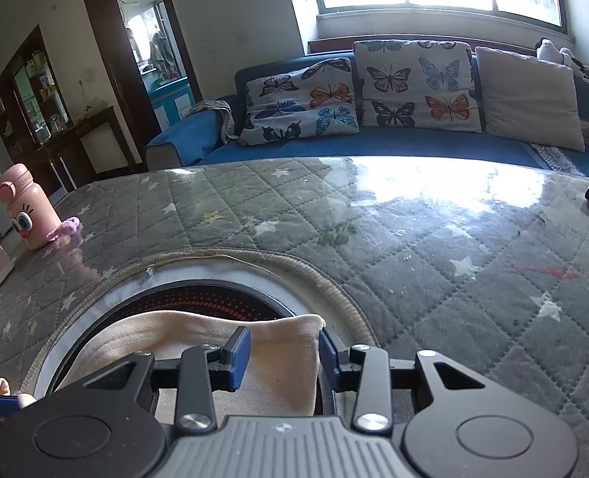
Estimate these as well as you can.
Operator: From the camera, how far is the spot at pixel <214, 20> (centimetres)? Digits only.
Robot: 153.5
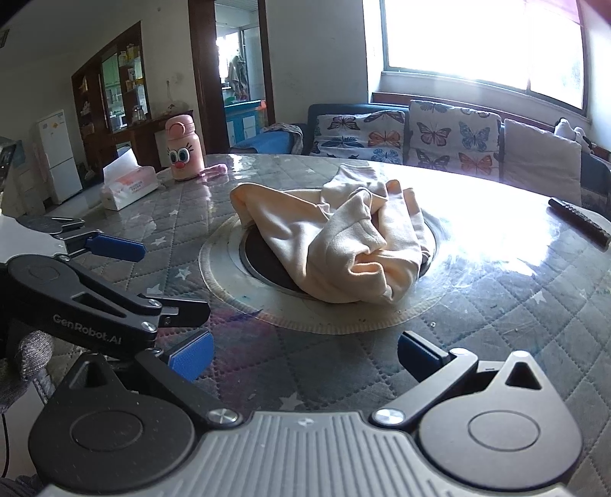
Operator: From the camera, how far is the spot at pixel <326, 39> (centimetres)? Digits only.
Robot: 161.9
